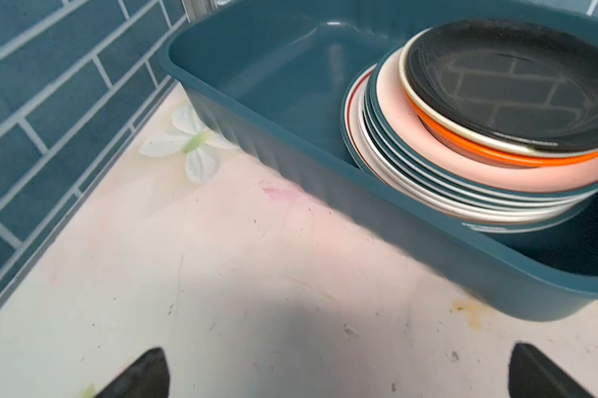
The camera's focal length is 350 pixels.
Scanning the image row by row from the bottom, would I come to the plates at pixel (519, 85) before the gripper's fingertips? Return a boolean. false
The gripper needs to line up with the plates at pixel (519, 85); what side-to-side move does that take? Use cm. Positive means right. +13.4
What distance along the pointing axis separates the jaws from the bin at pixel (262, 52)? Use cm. 32.0
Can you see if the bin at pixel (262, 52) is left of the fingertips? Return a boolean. true
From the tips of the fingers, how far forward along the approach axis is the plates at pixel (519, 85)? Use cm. 18.1
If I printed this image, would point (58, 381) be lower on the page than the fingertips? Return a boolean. true
